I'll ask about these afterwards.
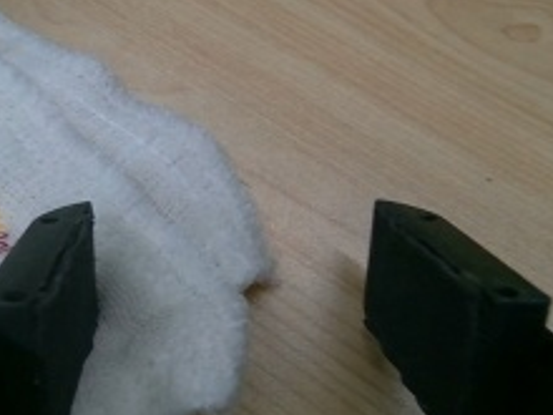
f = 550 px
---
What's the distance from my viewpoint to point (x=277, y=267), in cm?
~11.4 cm
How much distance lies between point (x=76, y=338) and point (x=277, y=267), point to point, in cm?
~4.9 cm
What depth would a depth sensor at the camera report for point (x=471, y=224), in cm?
~12.3 cm
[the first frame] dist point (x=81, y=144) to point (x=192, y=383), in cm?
~5.7 cm
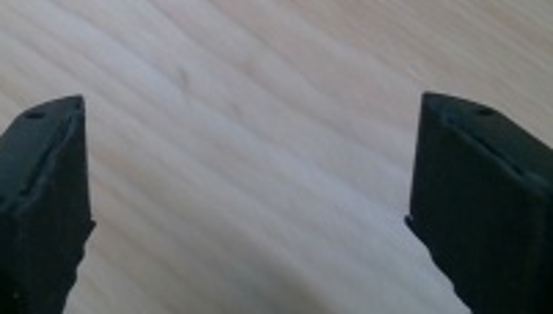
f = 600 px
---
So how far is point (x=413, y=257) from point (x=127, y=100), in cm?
~7.8 cm
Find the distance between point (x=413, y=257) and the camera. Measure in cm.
~14.5 cm
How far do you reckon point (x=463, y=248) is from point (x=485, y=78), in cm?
~9.0 cm
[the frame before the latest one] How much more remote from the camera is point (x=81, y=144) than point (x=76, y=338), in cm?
~3.6 cm
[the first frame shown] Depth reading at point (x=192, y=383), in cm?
~8.2 cm
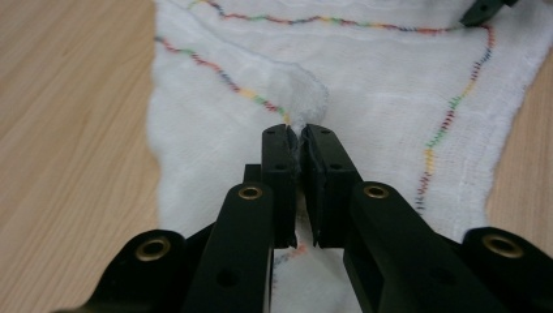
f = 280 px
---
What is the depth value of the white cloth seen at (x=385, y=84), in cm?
~17.0 cm
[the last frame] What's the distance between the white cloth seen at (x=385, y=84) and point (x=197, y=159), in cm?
~11.9 cm
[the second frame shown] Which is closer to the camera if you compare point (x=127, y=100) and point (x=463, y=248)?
Point (x=463, y=248)
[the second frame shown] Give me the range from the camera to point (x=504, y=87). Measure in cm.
~16.8 cm
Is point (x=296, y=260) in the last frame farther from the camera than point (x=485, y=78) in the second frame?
No
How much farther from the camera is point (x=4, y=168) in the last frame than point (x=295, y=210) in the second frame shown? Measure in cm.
4.9 cm
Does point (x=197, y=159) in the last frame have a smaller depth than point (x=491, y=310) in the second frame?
No
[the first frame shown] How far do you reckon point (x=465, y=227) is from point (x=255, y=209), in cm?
~4.4 cm
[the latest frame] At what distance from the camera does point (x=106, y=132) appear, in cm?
~19.1 cm
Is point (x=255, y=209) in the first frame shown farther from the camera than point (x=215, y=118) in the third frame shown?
No
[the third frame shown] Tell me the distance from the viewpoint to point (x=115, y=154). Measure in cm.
~18.2 cm
